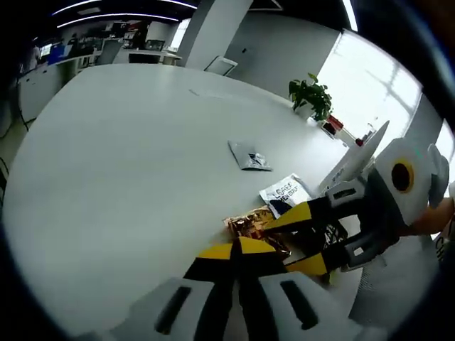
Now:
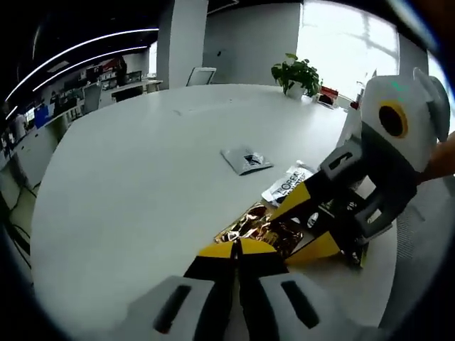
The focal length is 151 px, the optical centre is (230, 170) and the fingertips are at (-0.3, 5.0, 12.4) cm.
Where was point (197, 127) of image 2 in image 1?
[210, 113]
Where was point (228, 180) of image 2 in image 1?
[231, 171]
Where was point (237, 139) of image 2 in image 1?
[242, 135]
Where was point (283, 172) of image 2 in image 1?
[279, 179]
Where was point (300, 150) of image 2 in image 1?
[297, 165]
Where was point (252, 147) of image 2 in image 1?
[257, 148]
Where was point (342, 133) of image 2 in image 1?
[338, 164]
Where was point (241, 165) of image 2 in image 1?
[245, 160]
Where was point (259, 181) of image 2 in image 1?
[257, 180]
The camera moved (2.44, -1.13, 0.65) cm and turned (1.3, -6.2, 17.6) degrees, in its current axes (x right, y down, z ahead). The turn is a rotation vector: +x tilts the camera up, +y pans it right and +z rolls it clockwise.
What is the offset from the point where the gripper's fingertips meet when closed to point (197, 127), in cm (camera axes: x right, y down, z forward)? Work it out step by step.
Same point in image 1: (210, 113)
Lens distortion: too large to triangulate
Estimated depth ≈ 31.8 cm
Right of the camera ≈ -7.2 cm
Down from the camera ≈ -9.4 cm
From the fingertips = (right, down, depth) - fingertips = (-7.2, -9.4, 31.8) - (-0.3, 5.0, 12.4) = (-6.9, -14.4, 19.4) cm
Would closing now pinch that exact spot? no
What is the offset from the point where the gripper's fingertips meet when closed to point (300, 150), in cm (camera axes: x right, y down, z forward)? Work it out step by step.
Same point in image 1: (297, 165)
Lens distortion: too large to triangulate
Estimated depth ≈ 27.2 cm
Right of the camera ≈ 13.7 cm
Down from the camera ≈ -3.8 cm
From the fingertips = (right, down, depth) - fingertips = (13.7, -3.8, 27.2) - (-0.3, 5.0, 12.4) = (14.0, -8.8, 14.8) cm
Would closing now pinch that exact spot? no
